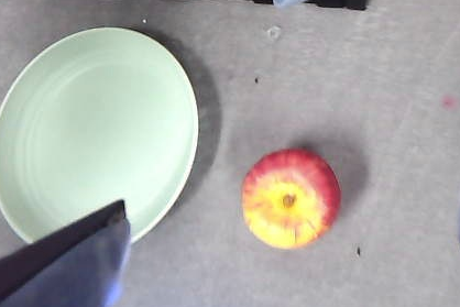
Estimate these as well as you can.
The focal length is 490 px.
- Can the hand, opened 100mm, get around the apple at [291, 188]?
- Yes
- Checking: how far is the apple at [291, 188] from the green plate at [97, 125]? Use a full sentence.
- distance from the apple at [291, 188] to the green plate at [97, 125] is roughly 217mm
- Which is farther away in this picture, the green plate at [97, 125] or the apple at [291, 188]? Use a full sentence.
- Ranking the green plate at [97, 125] and the apple at [291, 188] by depth, the farther comes out as the green plate.
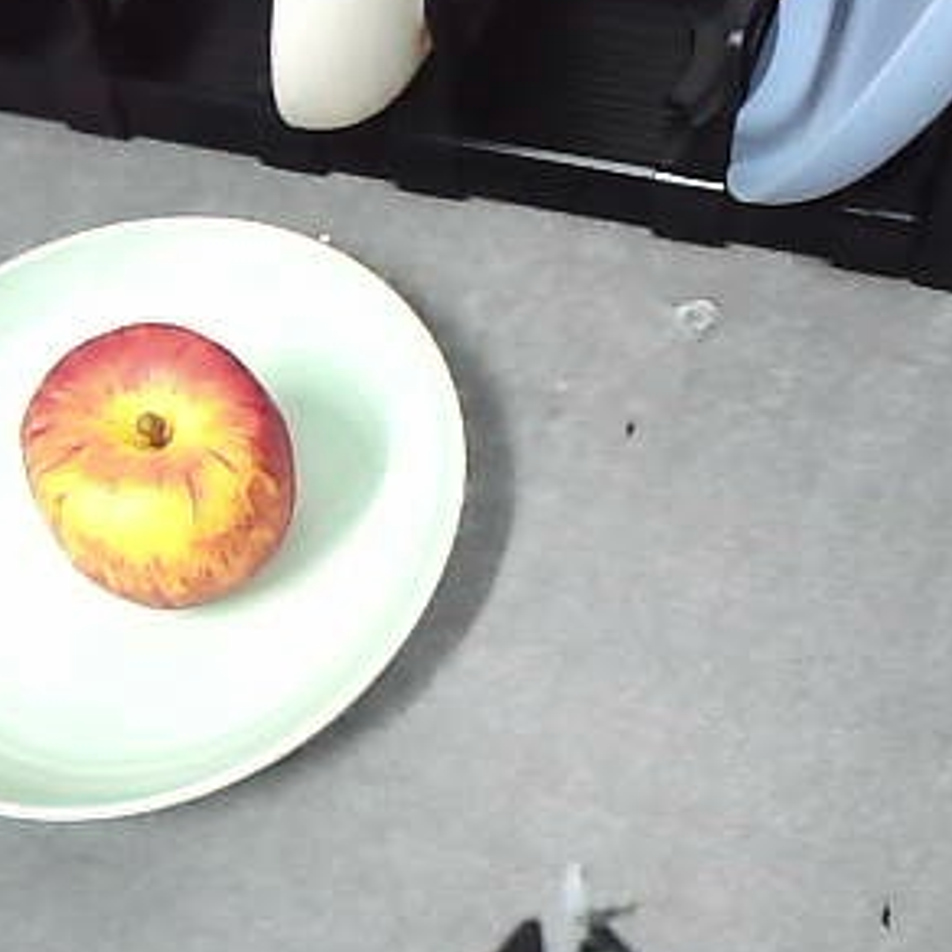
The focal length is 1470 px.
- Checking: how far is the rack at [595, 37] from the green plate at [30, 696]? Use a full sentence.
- distance from the rack at [595, 37] to the green plate at [30, 696] is roughly 289mm
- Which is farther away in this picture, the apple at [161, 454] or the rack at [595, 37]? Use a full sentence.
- Ranking the apple at [161, 454] and the rack at [595, 37] by depth, the farther comes out as the rack.
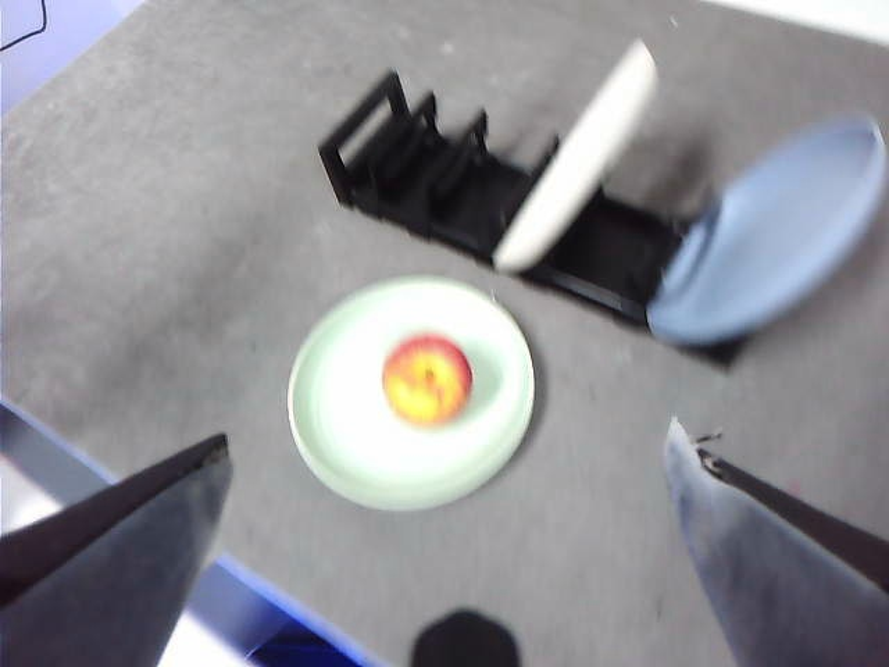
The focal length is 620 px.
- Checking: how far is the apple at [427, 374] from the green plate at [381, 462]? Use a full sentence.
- distance from the apple at [427, 374] to the green plate at [381, 462] is roughly 88mm
